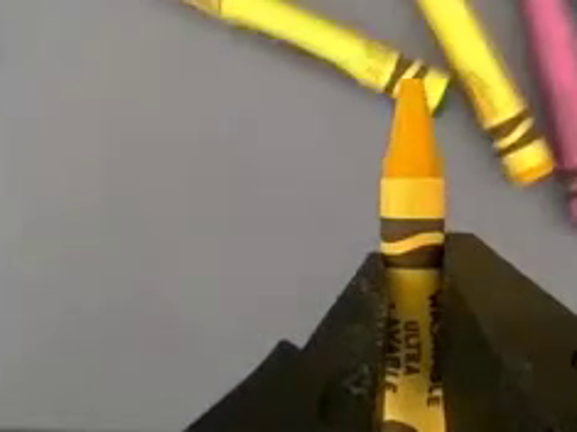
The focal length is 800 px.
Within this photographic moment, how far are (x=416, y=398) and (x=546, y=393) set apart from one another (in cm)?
3.0

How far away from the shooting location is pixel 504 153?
0.524ft

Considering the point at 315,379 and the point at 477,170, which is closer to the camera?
the point at 315,379

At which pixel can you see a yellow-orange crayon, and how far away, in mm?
(408, 310), 91 mm

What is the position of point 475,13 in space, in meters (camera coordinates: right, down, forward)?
(0.040, -0.043, 0.165)

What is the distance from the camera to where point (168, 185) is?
16.3cm

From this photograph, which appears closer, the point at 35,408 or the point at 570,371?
the point at 570,371

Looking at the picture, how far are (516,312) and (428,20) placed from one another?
0.10m

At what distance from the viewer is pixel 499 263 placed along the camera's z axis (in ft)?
0.31

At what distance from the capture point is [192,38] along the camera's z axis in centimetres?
16.4

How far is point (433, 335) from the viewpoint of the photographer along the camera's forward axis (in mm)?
89

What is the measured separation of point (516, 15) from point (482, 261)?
0.286 ft

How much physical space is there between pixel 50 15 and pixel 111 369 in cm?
7.3

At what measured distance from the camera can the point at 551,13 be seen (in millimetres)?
159

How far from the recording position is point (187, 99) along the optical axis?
164mm

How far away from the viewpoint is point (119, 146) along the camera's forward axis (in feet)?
0.54

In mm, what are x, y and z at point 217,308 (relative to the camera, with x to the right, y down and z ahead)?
(-14, 18, 163)
